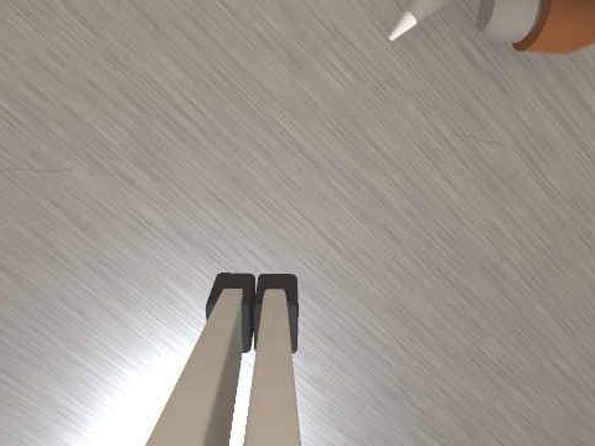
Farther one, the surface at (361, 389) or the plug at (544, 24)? surface at (361, 389)
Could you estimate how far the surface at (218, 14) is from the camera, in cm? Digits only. 13.4
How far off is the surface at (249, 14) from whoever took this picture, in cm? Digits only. 13.5
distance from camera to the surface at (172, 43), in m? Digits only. 0.136
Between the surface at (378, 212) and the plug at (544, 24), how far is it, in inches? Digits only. 3.0
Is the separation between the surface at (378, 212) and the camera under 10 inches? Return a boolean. true
